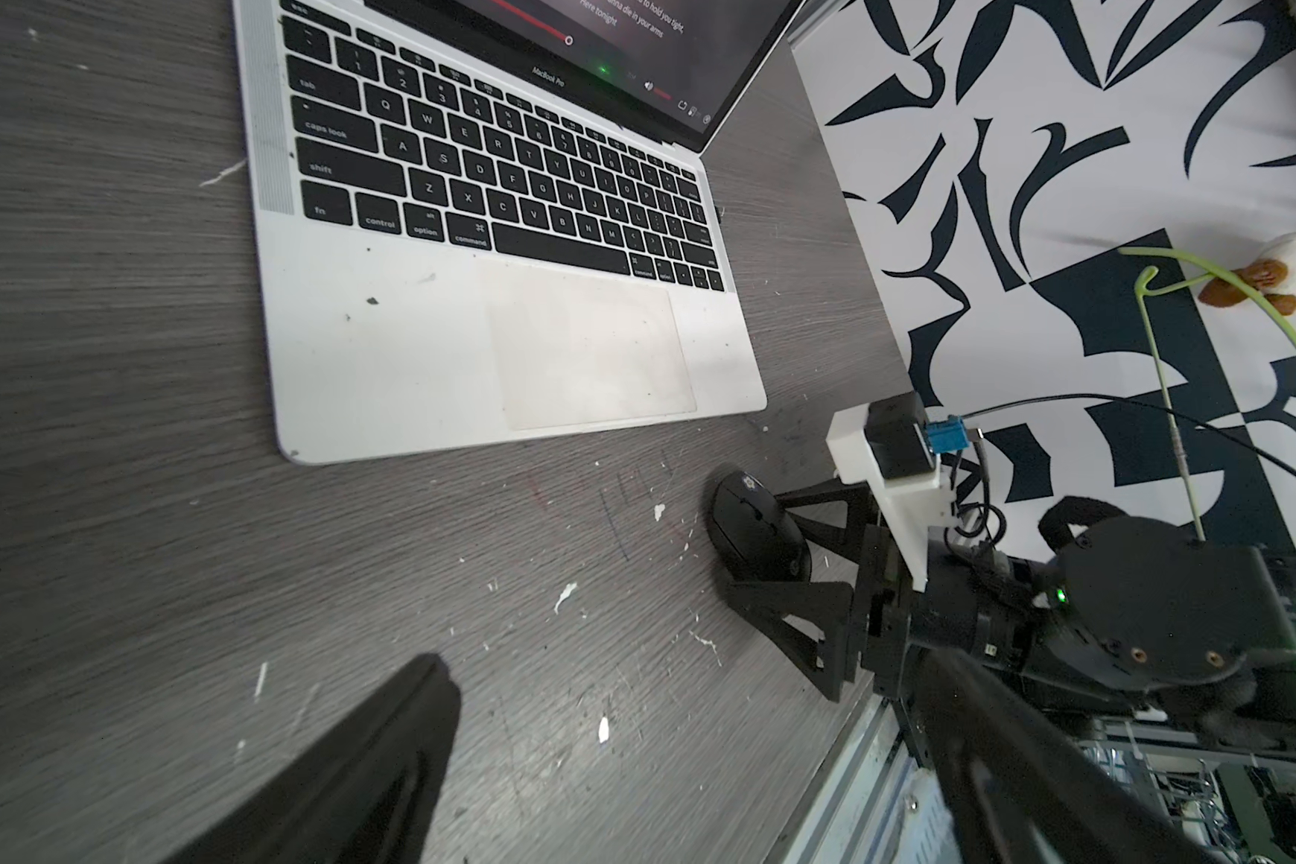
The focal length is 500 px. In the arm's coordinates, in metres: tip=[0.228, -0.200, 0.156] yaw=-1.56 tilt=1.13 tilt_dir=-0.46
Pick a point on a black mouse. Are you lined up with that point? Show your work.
Black mouse: pixel (755, 538)
Spot straight below the gripper: (415, 678)
Offset right in the picture: about 0.185 m
Offset up in the picture: about 0.073 m
Picture right, in the arm's axes = (cos(yaw), sin(yaw)) = (cos(-1.56), sin(-1.56)) = (0.011, -1.000)
Picture up, in the arm's axes = (-sin(yaw), cos(yaw)) = (1.000, 0.011)
Move = offset right * picture right + offset up * picture up = 0.185 * (0.011, -1.000) + 0.073 * (1.000, 0.011) = (0.075, -0.184) m
Goal = tip + move = (0.228, -0.200) + (0.075, -0.184) = (0.303, -0.384) m
Length of the move = sqrt(0.075^2 + (-0.184)^2) = 0.199 m
Lined up (within 0.02 m)? 0.199 >= 0.02, so no
